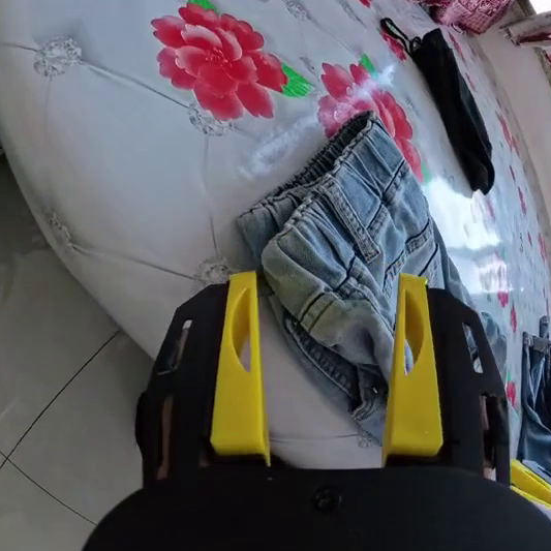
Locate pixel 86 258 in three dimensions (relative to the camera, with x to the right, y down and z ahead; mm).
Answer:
(-104, -9, 144)

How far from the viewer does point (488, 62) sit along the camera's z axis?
3.250 ft

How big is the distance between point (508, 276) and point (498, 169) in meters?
0.391

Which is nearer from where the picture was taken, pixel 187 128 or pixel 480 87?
pixel 187 128

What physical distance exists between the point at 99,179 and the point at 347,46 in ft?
1.058

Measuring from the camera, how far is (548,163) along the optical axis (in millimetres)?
1064

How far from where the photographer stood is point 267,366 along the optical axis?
0.582 ft

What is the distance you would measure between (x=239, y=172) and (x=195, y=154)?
3.0 cm

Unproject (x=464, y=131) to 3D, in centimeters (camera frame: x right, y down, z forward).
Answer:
(34.0, -27.2, 42.2)

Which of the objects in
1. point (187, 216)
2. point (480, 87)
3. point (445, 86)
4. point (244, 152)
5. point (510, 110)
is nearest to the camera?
point (187, 216)

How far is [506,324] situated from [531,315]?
1.399 feet

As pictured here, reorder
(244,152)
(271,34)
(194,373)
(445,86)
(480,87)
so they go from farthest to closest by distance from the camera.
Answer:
1. (480,87)
2. (445,86)
3. (271,34)
4. (244,152)
5. (194,373)

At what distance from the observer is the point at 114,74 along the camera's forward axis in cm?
13.7

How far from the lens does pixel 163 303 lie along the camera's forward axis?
0.502 feet

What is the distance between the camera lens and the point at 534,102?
94.6 cm

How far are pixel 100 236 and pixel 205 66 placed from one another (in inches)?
5.33

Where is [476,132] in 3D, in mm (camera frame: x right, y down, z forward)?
(363, -272, 415)

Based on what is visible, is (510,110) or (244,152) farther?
(510,110)

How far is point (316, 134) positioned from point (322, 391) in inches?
8.07

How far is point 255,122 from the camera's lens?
0.194m

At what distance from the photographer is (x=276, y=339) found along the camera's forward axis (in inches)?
7.17

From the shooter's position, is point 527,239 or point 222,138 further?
point 527,239

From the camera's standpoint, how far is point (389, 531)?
0.037m
